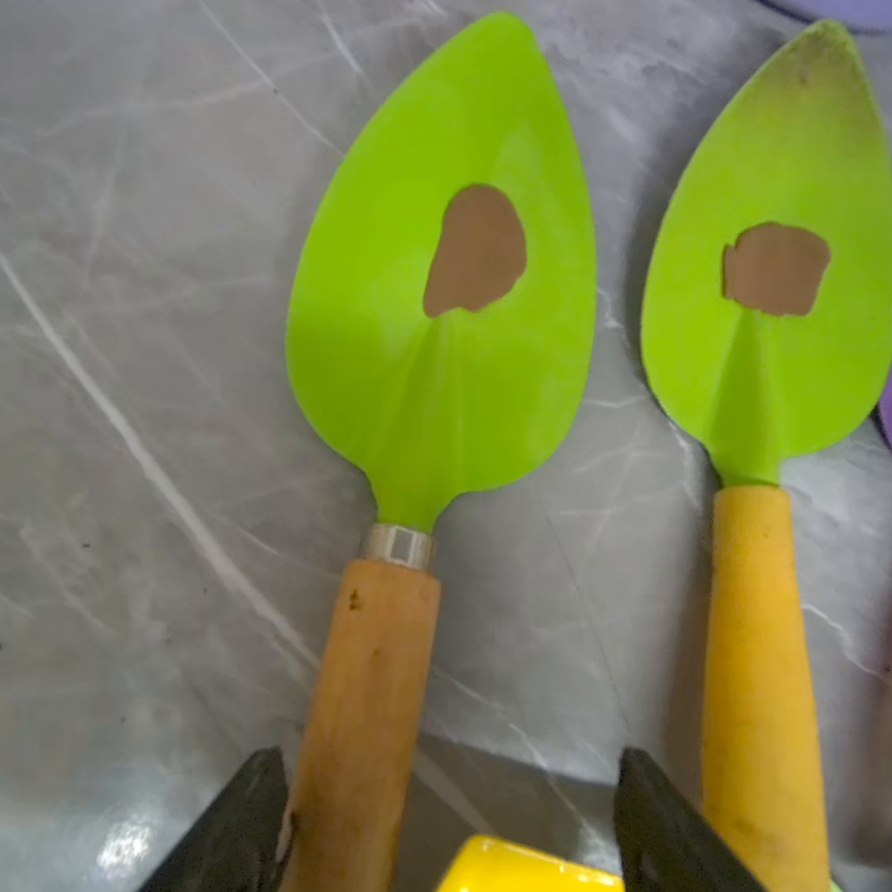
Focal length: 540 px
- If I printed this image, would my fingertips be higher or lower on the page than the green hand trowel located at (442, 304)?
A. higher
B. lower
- B.
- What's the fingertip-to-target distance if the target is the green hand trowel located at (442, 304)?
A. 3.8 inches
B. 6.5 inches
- A.
